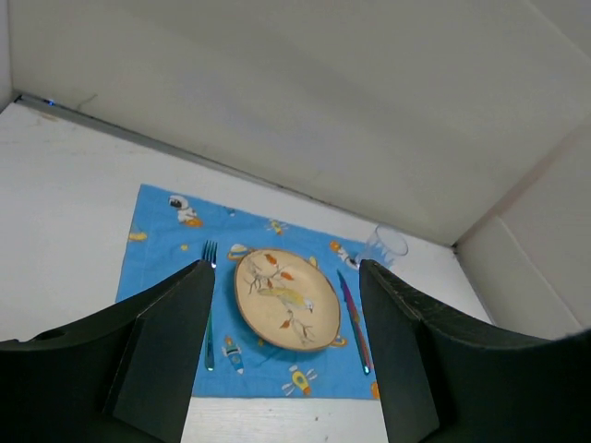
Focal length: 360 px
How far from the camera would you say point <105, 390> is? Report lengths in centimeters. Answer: 6.8 cm
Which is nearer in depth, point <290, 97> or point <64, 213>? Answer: point <64, 213>
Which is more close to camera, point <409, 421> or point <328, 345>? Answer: point <409, 421>
